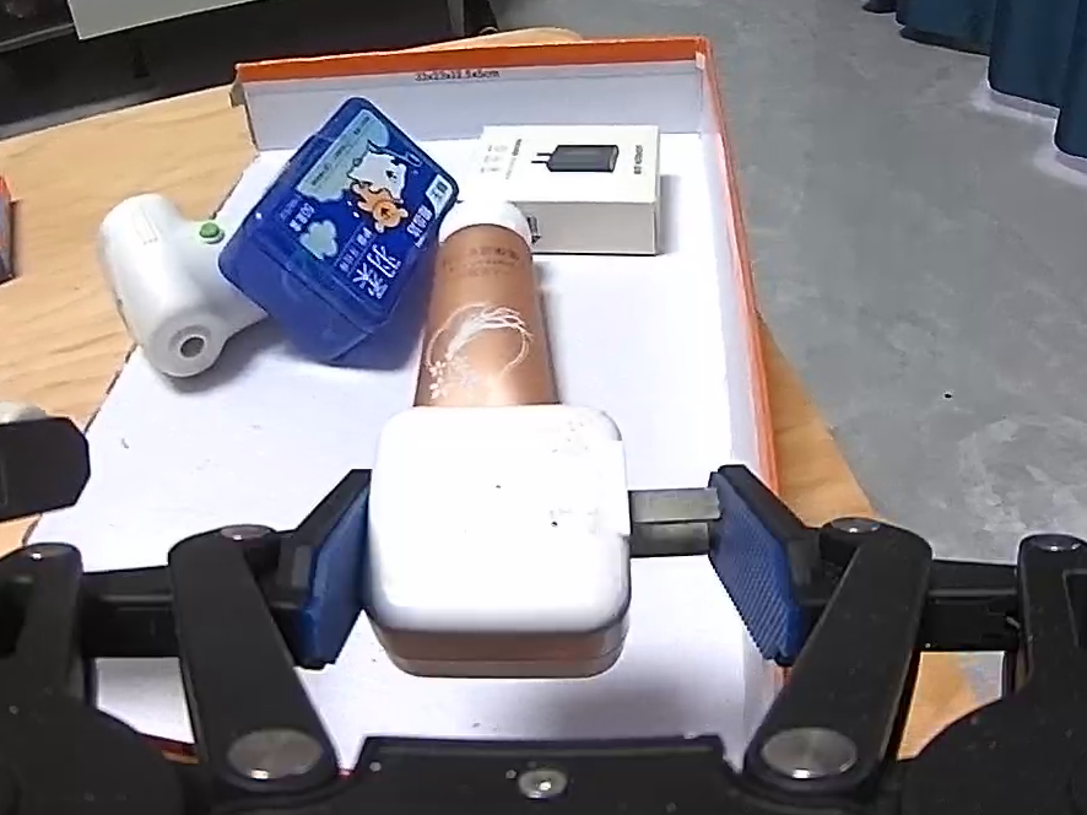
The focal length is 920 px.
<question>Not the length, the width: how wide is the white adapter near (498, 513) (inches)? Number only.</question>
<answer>1.4</answer>
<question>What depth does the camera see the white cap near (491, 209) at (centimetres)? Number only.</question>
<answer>32.6</answer>
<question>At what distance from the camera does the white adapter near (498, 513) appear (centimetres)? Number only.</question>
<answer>12.2</answer>
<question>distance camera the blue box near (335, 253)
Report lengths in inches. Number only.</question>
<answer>11.6</answer>
